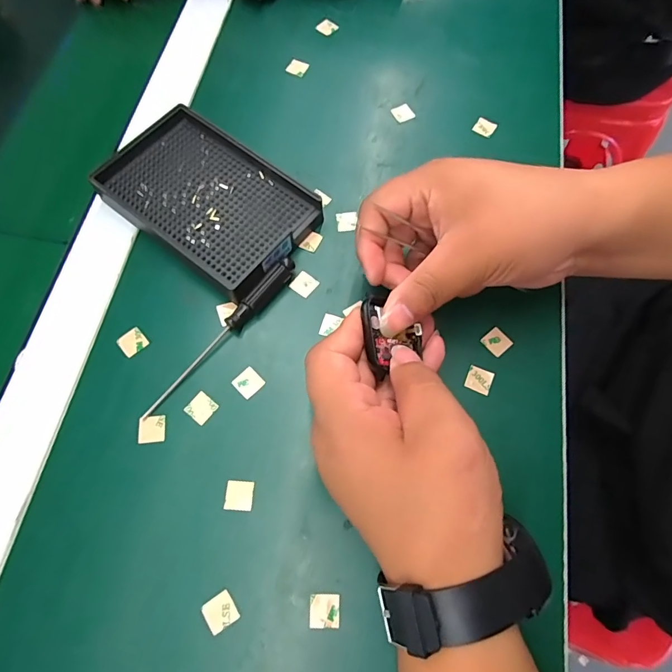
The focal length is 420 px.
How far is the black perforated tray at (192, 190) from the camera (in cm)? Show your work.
Opposite edges: (130, 141), (284, 255)
True size across the line of sight ≈ 13.4 cm
Apparent size = sqrt((284 - 130)^2 + (255 - 141)^2) = 192 px
Depth = focal length * true size / apparent size = 420 * 13.4 / 192 = 29.3 cm
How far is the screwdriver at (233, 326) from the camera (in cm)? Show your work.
Opposite edges: (292, 260), (142, 421)
True size across the line of sight ≈ 13.9 cm
Apparent size = sqrt((292 - 142)^2 + (421 - 260)^2) = 220 px
Depth = focal length * true size / apparent size = 420 * 13.9 / 220 = 26.5 cm
